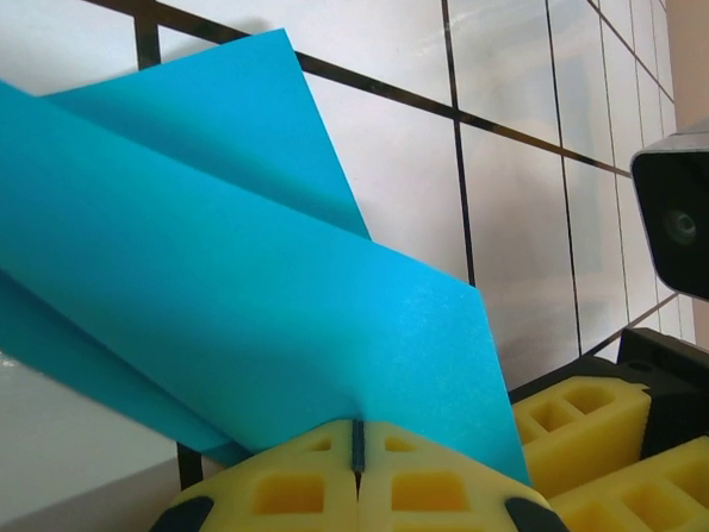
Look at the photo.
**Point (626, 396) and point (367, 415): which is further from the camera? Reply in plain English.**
Point (626, 396) lies farther out.

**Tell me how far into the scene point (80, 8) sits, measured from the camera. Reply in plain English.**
About 6.9 cm from the camera.

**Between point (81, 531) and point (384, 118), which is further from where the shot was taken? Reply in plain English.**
It would be point (384, 118).

